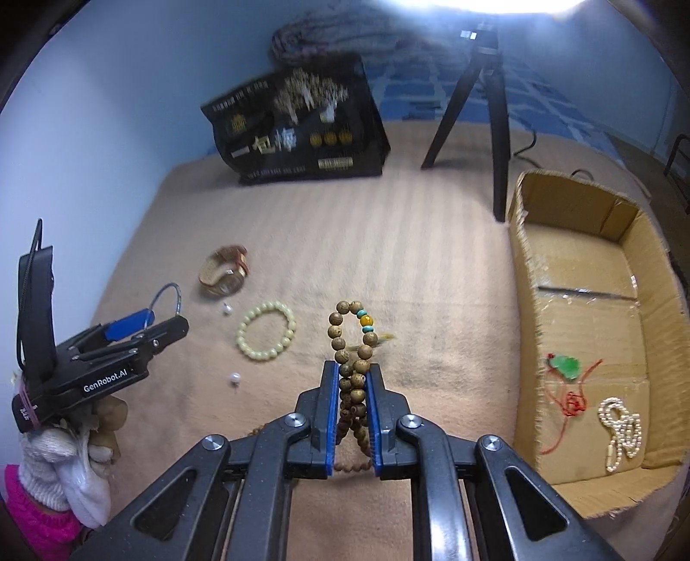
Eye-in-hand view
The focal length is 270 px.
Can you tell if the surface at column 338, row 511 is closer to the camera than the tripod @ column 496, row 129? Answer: yes
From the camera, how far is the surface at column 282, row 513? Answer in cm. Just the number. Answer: 4.3
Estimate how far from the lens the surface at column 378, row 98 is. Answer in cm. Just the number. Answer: 47.4
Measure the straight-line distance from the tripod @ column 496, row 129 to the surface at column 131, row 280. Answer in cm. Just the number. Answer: 56.2
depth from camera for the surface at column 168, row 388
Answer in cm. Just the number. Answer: 23.6
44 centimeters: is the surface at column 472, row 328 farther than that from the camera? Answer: no
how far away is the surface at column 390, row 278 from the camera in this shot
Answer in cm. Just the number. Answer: 23.3
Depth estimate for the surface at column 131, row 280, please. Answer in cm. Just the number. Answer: 35.2
